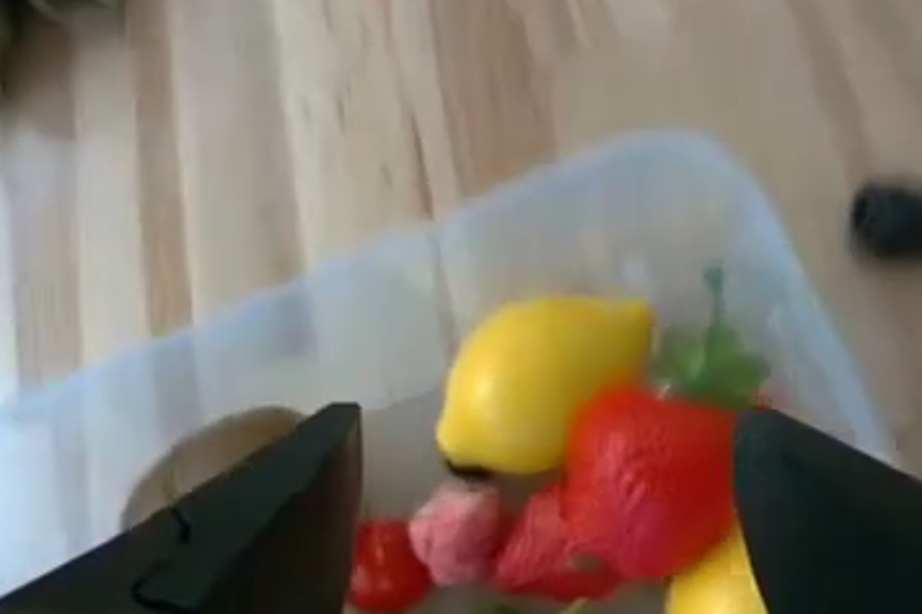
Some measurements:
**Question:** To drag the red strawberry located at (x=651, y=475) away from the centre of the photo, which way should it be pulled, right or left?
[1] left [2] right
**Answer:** 2

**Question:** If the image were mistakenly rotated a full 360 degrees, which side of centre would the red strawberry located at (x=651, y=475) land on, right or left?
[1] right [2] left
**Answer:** 1

